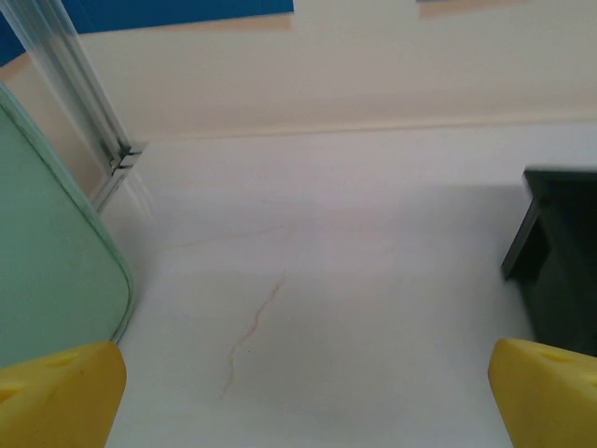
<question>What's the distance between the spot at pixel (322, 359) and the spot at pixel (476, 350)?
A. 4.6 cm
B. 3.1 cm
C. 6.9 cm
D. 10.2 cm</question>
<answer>D. 10.2 cm</answer>
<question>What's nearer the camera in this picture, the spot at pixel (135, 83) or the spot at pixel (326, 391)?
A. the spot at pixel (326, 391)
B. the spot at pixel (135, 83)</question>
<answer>A. the spot at pixel (326, 391)</answer>
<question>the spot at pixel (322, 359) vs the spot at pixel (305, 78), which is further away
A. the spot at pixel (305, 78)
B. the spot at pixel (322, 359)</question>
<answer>A. the spot at pixel (305, 78)</answer>
